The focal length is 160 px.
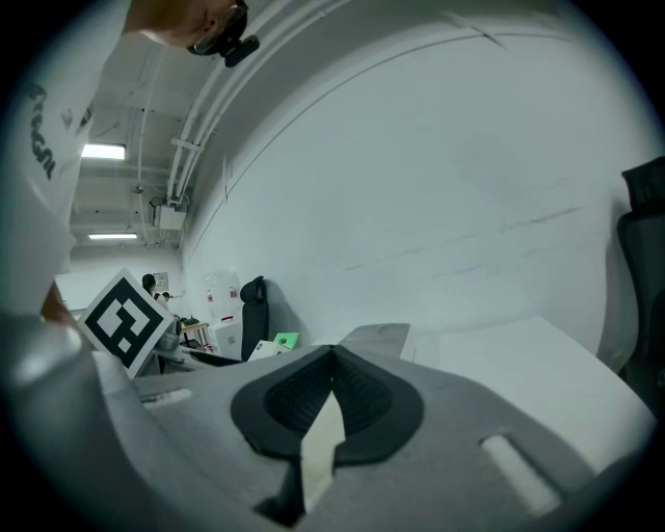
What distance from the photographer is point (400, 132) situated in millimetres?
509

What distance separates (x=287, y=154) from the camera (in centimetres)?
87.7

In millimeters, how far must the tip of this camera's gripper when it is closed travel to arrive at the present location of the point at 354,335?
418

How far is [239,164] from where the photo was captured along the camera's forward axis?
1.291 metres

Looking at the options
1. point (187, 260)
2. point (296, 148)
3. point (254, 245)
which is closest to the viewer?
point (296, 148)

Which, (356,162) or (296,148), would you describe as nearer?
(356,162)

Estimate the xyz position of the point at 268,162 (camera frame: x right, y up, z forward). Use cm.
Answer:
(-48.1, 76.5, 99.1)

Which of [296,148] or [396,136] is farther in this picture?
[296,148]

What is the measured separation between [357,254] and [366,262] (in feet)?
0.167

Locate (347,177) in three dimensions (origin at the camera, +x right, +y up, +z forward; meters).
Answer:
(0.063, 0.404, 0.657)

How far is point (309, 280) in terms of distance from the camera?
0.809 m

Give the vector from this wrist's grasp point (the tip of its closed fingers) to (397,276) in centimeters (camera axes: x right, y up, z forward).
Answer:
(24.6, 1.2, 45.7)

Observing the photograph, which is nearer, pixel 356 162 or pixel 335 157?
pixel 356 162

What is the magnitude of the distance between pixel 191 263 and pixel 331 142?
12.005 feet

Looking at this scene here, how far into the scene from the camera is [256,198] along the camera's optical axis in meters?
1.081

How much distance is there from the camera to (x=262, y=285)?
99.7cm

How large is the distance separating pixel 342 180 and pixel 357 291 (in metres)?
0.509

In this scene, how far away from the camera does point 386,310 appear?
0.591 meters

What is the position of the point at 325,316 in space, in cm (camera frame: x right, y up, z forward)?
(-3.9, -25.1, 76.0)

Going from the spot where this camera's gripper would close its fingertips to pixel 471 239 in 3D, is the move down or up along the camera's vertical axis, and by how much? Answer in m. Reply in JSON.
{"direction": "up", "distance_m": 0.140}

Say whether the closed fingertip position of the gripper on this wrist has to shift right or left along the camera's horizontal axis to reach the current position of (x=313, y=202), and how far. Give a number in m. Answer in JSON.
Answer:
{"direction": "left", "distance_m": 0.098}

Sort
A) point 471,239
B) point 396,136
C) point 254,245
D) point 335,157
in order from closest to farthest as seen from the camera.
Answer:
1. point 471,239
2. point 396,136
3. point 335,157
4. point 254,245

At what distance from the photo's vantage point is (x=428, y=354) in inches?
15.01

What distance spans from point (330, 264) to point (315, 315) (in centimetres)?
28.7

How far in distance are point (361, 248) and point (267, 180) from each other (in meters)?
0.873

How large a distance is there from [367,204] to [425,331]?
0.548m

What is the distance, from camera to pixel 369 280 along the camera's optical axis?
0.627 m
